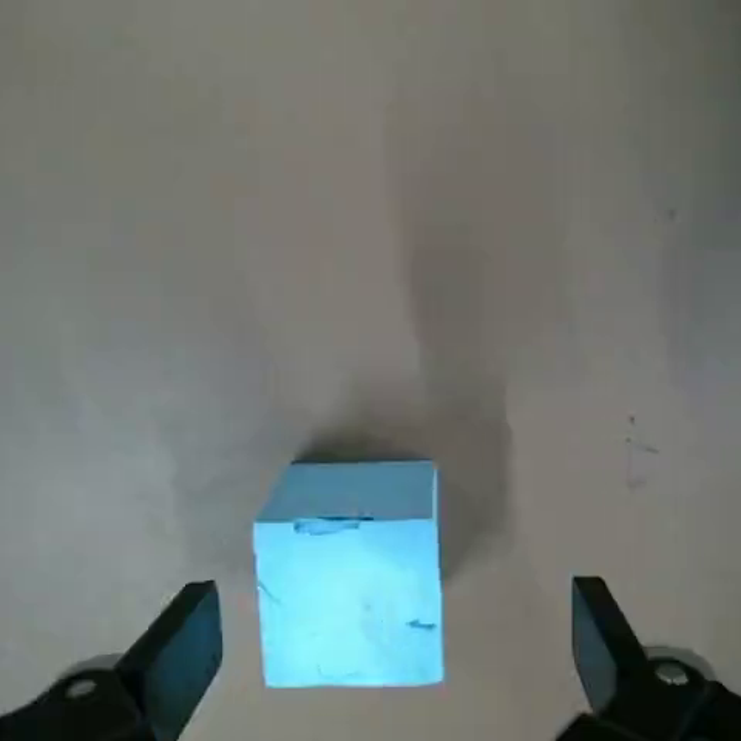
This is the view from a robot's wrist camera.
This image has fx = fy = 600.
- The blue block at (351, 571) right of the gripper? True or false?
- false
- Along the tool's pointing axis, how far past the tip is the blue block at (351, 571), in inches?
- 0.7 in
